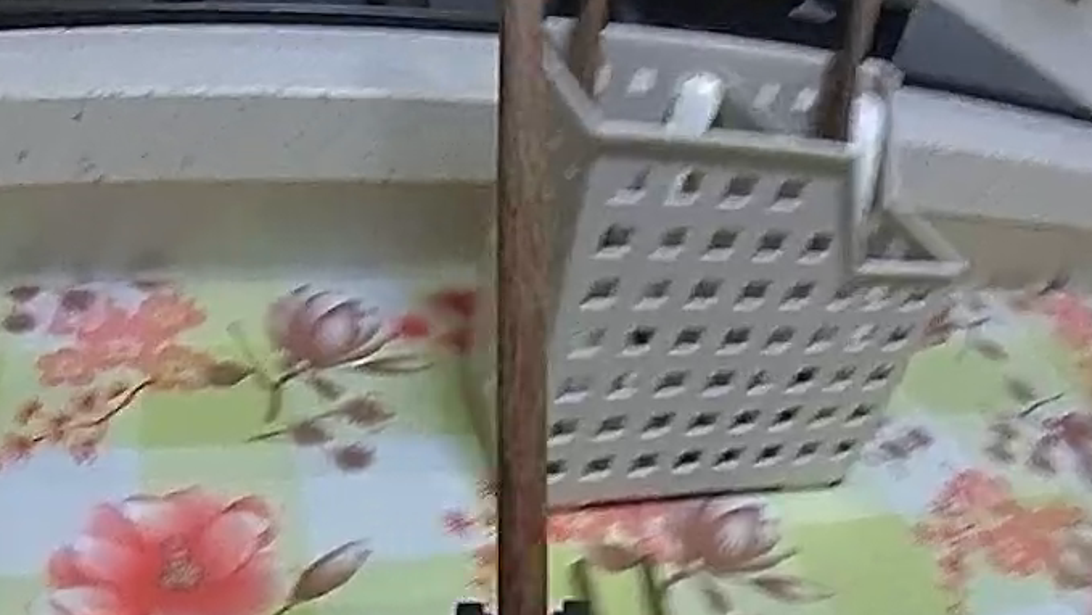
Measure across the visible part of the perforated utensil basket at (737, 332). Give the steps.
True size ≈ 16.4 cm
Edge pixels: (752, 42), (757, 491)
Size in pixels = sqrt((757 - 752)^2 + (491 - 42)^2) = 449 px
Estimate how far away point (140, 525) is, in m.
0.306
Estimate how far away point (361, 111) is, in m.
0.362
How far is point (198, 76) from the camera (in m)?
0.350
